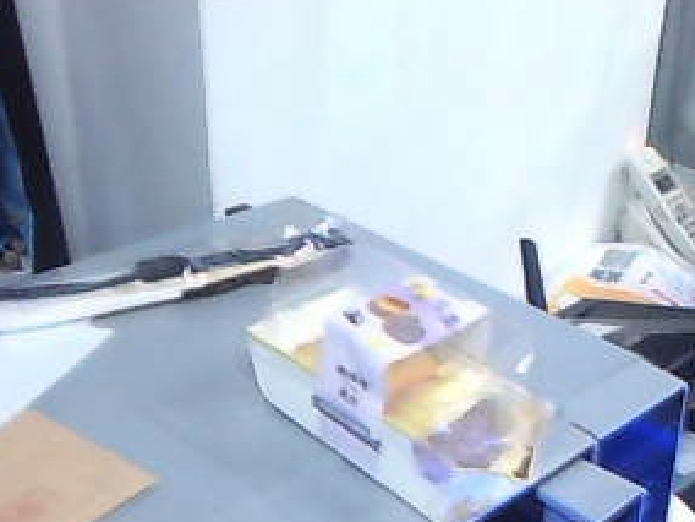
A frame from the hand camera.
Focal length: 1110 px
**How much distance separates the camera from pixel 644,295? Measure in centimeters.**
I'd estimate 111.9 cm.

**Pixel 566,167 and pixel 630,383: which is further from the camera?**
I'd go with pixel 566,167.

**So which is further, pixel 676,520 or pixel 64,346?**
Pixel 676,520 lies farther out.

**Give me the range from the camera to pixel 451,461. Measure in centimeters.**
About 43.0 cm.

**depth of pixel 157,84
Measure in centimeters.**
It's roughly 86.1 cm from the lens.

**Say how far pixel 64,346 is from pixel 566,167. Measure in centimeters.**
It's about 71.1 cm.

